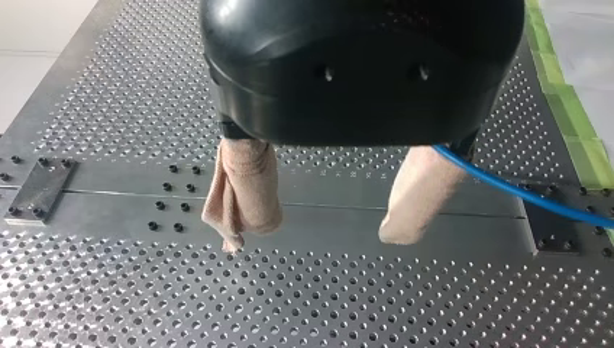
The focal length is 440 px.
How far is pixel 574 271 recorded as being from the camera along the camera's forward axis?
1.611 ft

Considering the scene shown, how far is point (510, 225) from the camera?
530 millimetres

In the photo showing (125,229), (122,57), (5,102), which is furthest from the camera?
(5,102)

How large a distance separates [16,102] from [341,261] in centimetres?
158.6

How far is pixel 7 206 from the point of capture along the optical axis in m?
0.540

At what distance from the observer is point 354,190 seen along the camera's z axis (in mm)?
562

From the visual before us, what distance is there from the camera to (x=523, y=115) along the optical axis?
2.137 feet

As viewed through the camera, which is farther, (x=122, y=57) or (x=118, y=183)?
(x=122, y=57)

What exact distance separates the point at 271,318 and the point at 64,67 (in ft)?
1.800

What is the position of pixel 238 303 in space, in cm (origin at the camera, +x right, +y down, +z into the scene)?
(-7.8, 12.2, 46.4)

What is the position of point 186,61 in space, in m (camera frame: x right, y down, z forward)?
(-0.208, -0.208, 0.729)

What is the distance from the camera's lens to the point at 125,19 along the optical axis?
0.802m

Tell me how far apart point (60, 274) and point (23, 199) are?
0.126 metres

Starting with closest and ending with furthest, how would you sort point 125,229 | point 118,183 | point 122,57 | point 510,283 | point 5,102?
point 510,283, point 125,229, point 118,183, point 122,57, point 5,102

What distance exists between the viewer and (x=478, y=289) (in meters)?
0.477

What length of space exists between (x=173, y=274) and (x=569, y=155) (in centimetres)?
53.5

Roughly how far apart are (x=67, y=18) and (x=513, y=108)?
1642 mm

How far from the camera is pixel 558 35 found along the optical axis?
789 millimetres

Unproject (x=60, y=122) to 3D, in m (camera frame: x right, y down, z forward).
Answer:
(-0.361, -0.093, 0.633)

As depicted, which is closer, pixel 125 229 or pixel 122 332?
pixel 122 332

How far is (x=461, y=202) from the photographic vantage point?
21.69 inches

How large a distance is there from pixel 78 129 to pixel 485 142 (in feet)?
1.879
